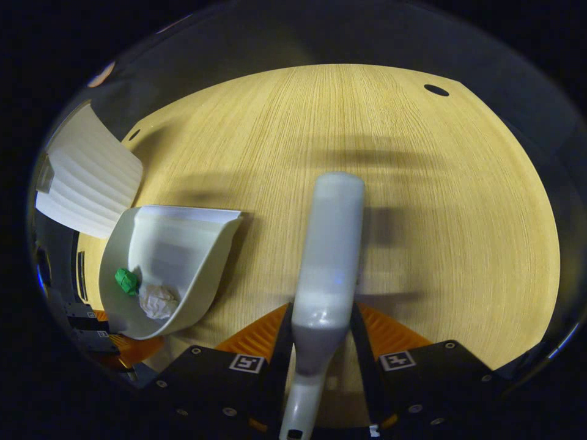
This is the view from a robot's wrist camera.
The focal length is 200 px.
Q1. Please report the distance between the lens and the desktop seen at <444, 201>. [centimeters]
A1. 16 cm

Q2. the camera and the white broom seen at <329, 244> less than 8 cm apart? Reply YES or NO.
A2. NO

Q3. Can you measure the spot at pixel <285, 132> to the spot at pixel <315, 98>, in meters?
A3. 0.09 m

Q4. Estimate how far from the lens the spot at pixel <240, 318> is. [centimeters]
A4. 16 cm

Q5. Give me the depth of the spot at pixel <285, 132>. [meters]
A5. 0.23 m

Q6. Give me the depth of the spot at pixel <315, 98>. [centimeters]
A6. 25 cm

